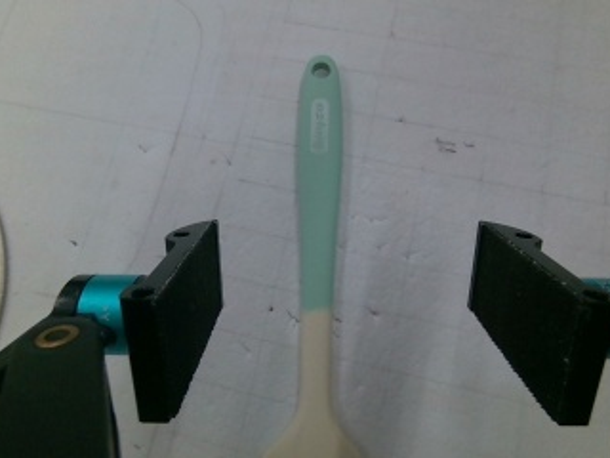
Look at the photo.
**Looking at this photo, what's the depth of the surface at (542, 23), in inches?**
Looks like 7.1 inches.

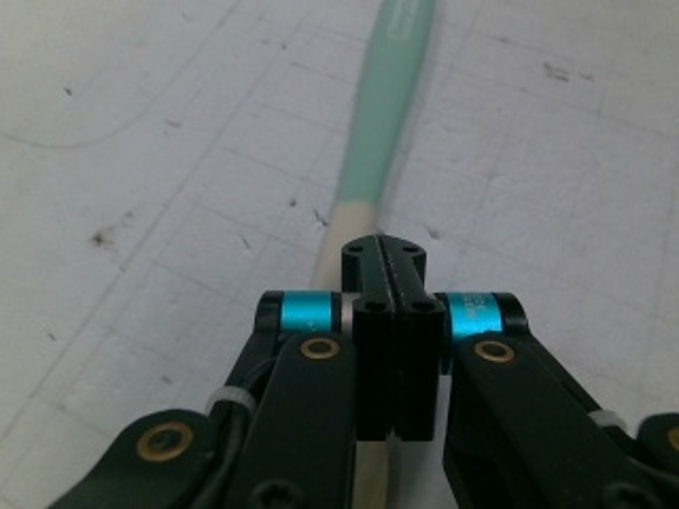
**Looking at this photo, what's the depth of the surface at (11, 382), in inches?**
Looks like 4.2 inches.

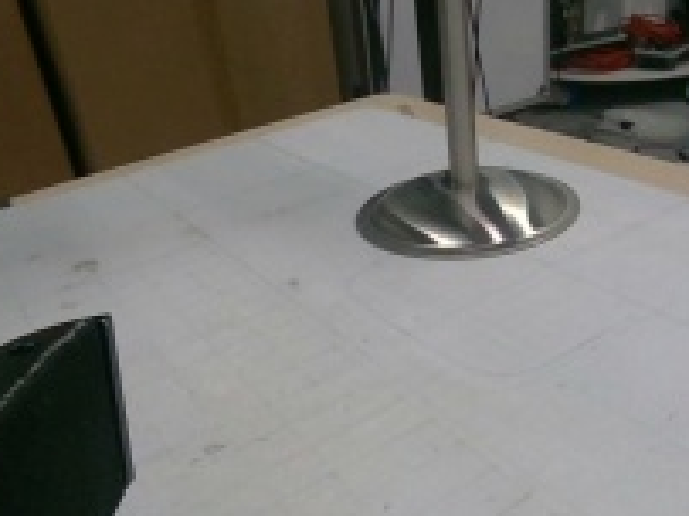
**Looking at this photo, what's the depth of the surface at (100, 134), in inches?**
Looks like 73.1 inches.

